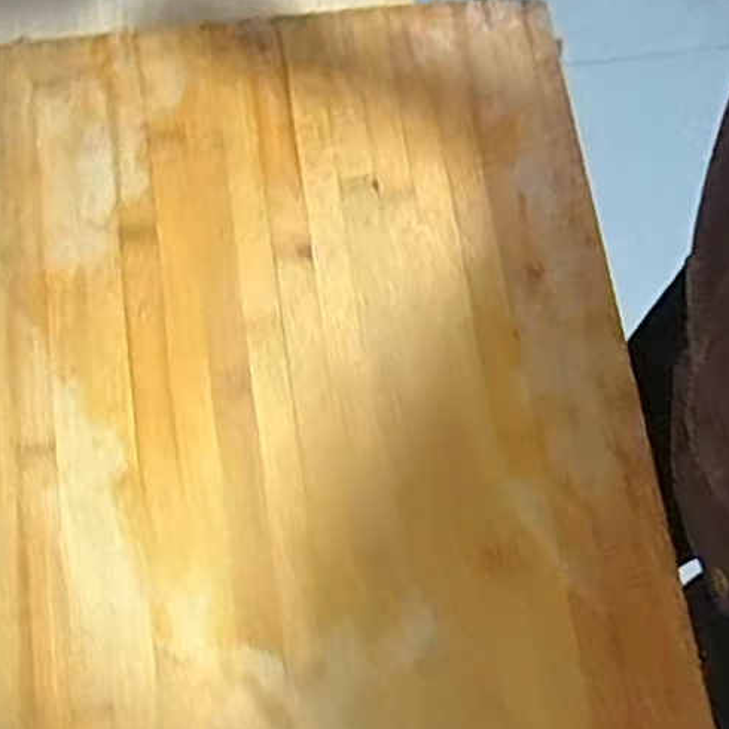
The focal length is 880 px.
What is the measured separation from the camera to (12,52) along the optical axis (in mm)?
536

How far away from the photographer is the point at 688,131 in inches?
62.57

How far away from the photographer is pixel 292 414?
0.479 meters

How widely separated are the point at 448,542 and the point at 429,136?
9.65 inches

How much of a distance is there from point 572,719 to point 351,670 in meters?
0.115

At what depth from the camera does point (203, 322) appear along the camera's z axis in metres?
0.490

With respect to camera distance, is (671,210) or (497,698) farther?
(671,210)

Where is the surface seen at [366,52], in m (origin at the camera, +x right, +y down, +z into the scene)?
(0.000, -0.189, 0.561)

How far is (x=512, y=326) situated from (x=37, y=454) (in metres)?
0.272

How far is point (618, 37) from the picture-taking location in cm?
157.2

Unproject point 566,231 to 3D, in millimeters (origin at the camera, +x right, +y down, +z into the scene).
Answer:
(116, -75, 530)

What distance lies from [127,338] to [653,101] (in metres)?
1.337

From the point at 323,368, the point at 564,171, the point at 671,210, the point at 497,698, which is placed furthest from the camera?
the point at 671,210

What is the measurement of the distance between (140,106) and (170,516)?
0.251 m

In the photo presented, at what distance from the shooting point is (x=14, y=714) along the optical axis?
41.3 cm

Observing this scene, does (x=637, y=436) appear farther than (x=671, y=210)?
No

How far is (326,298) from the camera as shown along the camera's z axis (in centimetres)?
50.4

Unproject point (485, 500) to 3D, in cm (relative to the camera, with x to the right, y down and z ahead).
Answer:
(6.5, 7.5, 47.4)

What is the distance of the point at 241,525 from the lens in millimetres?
455

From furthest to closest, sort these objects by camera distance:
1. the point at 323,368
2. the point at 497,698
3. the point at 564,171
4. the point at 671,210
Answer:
the point at 671,210 → the point at 564,171 → the point at 323,368 → the point at 497,698

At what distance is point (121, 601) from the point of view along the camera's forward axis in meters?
0.434

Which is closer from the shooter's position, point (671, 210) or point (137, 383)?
point (137, 383)

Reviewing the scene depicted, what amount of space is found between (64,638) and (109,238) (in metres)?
0.223
